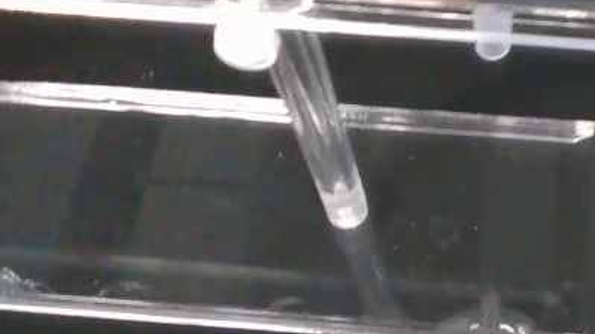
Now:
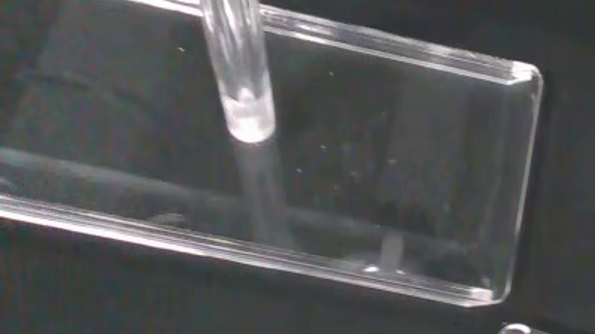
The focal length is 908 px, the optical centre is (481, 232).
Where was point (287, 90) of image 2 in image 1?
[375, 177]
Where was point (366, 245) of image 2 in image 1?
[464, 306]
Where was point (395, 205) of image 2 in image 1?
[484, 266]
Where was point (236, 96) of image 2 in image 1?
[331, 189]
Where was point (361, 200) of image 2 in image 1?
[453, 266]
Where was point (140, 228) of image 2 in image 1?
[264, 316]
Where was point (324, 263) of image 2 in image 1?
[429, 327]
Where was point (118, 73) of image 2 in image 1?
[229, 182]
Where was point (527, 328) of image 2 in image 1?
out of view
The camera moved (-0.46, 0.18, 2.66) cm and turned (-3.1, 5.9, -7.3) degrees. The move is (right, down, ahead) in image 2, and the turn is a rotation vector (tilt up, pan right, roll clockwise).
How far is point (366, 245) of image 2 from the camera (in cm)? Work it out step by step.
In image 1: (464, 306)
Lens distortion: small
Corrected for the turn = (464, 306) rotated by (3.1, -5.9, 7.3) degrees = (364, 248)
Parallax in y = 248 - 245 = 3 px, too small to triangulate
Depth ≈ 31.6 cm
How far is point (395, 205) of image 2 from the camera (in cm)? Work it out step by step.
In image 1: (484, 266)
Lens distortion: small
Corrected for the turn = (484, 266) rotated by (3.1, -5.9, 7.3) degrees = (389, 211)
Parallax in x = 389 - 395 = -6 px, too small to triangulate
Depth ≈ 32.3 cm
